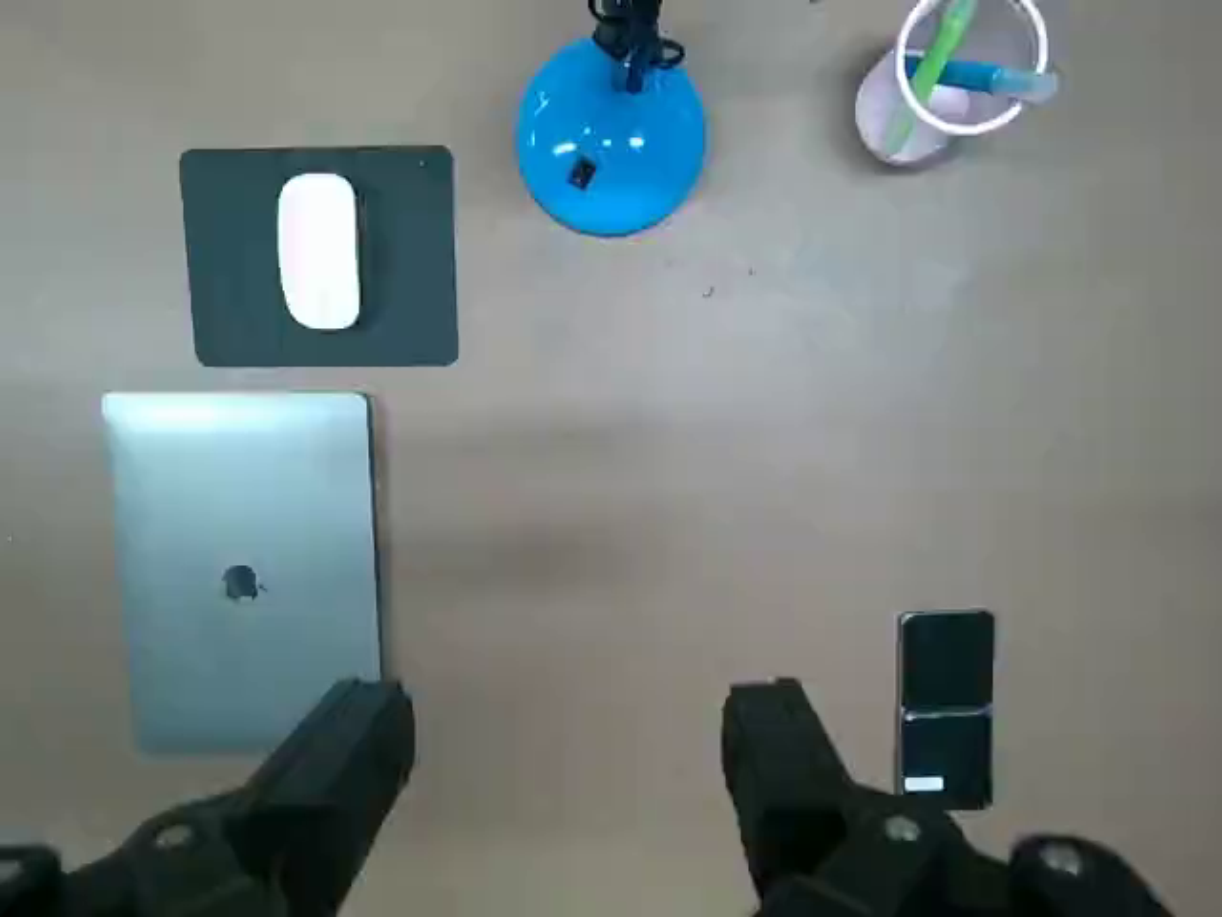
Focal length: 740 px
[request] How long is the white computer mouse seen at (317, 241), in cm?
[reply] 11.2 cm
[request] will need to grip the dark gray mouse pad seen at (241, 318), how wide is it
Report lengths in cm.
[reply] 20.7 cm
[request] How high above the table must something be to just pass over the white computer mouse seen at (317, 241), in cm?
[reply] 2.4 cm
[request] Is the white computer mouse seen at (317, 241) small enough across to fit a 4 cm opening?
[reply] No
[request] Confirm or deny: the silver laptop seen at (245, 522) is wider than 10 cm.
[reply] Yes
